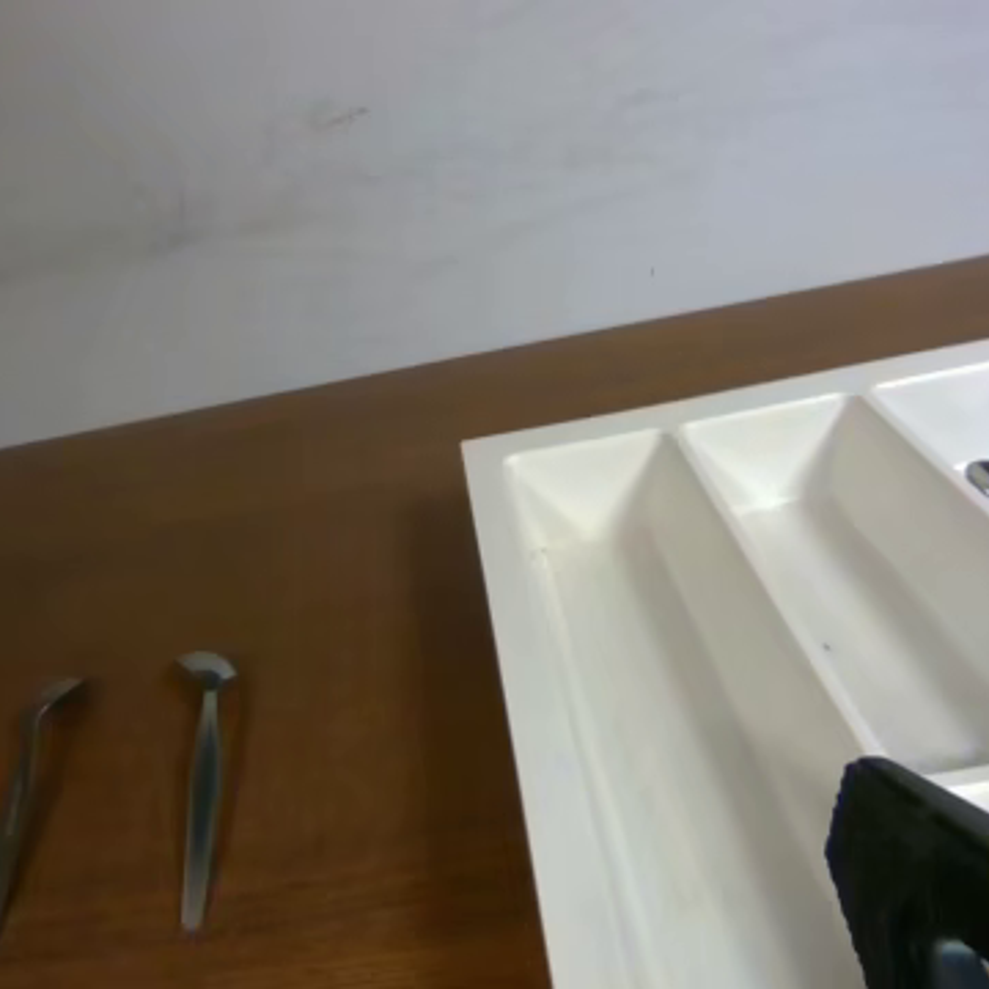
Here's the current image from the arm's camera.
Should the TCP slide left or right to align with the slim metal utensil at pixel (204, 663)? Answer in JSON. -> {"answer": "left"}
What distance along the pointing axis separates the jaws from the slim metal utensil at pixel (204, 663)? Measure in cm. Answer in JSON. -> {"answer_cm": 24.9}
